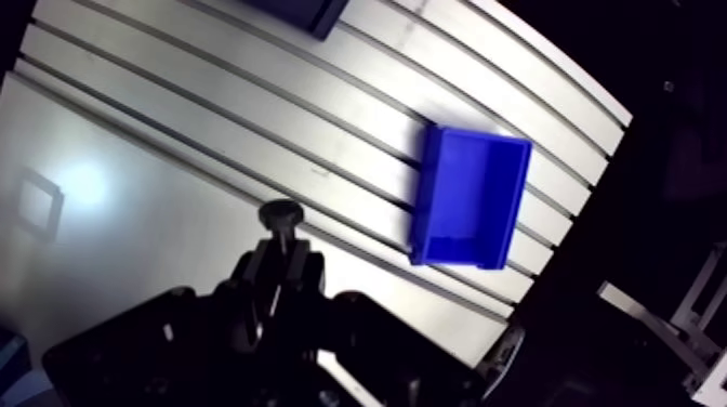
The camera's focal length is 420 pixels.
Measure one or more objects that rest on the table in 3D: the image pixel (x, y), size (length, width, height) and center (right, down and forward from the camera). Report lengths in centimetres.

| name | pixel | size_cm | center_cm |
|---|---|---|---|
| blue plastic bin | [472, 184] | [15.9, 11.0, 7.3] | [11.5, -0.2, 46.2] |

